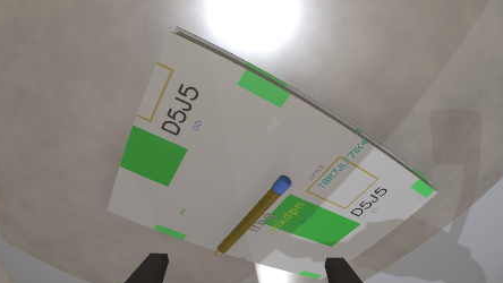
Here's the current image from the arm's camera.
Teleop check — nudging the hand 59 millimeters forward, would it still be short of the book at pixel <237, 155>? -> No.
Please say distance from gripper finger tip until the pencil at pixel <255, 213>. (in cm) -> 4.5 centimeters.
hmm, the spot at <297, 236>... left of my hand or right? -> Right.
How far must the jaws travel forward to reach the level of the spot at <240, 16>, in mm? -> 41 millimeters.
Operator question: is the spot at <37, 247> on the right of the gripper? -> No.
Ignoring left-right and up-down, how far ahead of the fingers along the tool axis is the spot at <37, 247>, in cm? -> 8.2 centimeters.
